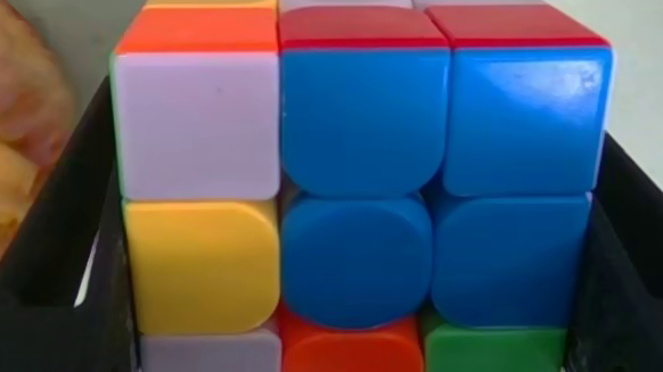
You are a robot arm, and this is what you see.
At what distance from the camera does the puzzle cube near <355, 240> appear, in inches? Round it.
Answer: 4 inches
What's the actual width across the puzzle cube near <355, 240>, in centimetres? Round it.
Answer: 2 centimetres
